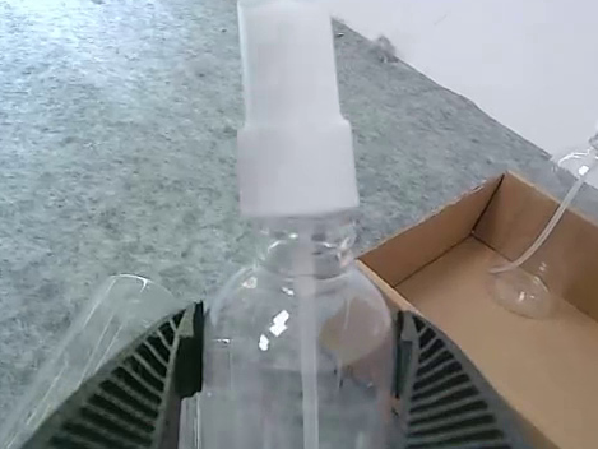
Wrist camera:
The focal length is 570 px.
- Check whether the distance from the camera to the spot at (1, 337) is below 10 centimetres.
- nope
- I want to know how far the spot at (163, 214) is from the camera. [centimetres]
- approximately 32.6 centimetres
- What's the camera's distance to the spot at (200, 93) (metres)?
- approximately 0.437 metres
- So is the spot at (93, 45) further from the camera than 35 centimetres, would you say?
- yep
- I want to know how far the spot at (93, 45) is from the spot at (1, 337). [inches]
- approximately 11.3 inches
